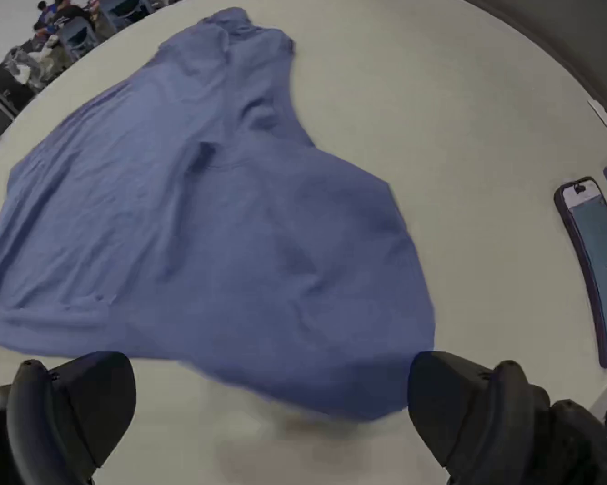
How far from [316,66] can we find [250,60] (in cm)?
8.9

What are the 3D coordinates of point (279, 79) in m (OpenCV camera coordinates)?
(-0.023, -0.186, 0.257)

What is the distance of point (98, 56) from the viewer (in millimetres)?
571

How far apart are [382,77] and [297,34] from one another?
0.170m

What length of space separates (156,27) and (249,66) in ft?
2.056

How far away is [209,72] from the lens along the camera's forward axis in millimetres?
284

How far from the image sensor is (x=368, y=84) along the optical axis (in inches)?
9.28

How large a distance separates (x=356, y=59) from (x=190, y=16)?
0.600 meters

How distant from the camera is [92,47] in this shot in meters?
2.060

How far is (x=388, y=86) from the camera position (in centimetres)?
23.3

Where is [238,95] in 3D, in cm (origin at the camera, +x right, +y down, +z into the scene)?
(-7.0, -16.5, 25.3)

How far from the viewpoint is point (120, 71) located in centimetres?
40.5

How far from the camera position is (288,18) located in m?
0.341

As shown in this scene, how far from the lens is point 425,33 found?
0.921 feet

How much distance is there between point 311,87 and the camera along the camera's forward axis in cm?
24.4

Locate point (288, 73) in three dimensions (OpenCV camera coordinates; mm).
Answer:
(-13, -198, 262)

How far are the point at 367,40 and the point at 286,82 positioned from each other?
14.3 centimetres
